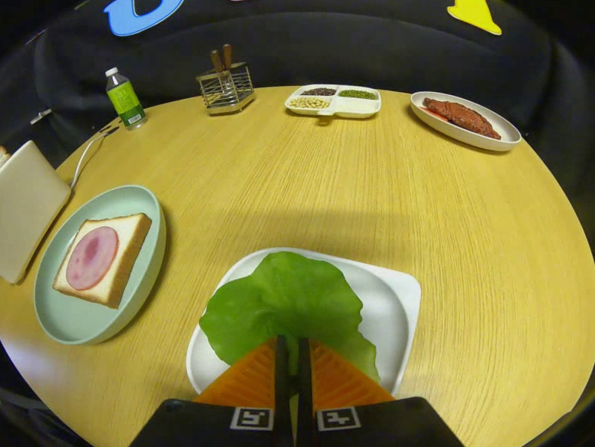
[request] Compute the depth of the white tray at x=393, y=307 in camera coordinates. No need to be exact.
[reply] Approximately 144 mm
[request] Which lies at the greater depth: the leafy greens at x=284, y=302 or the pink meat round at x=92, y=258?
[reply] The pink meat round
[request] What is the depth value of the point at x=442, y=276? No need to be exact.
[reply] Approximately 167 mm
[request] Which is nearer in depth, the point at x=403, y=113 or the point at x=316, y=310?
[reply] The point at x=316, y=310
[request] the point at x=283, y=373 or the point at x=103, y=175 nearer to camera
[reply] The point at x=283, y=373
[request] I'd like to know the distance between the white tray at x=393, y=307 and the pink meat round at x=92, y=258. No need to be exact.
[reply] Approximately 273 mm
